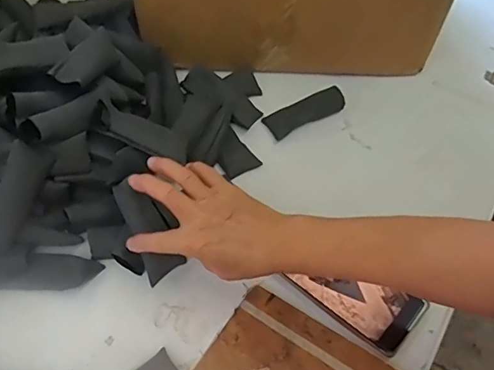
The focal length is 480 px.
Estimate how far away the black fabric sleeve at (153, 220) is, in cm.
47.8
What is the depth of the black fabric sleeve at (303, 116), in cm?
61.4
